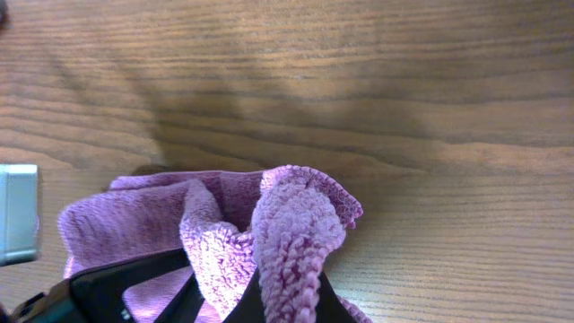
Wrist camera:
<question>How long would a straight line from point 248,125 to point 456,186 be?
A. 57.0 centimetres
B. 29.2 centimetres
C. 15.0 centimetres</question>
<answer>C</answer>
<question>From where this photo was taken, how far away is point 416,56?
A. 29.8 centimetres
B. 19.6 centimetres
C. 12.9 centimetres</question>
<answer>B</answer>
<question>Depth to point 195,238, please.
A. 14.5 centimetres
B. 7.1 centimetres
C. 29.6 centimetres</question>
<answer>A</answer>
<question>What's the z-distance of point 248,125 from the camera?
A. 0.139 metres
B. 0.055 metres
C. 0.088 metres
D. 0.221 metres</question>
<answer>D</answer>
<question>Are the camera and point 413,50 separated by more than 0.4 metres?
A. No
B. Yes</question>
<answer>A</answer>
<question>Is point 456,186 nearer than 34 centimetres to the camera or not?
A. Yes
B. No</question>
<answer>A</answer>
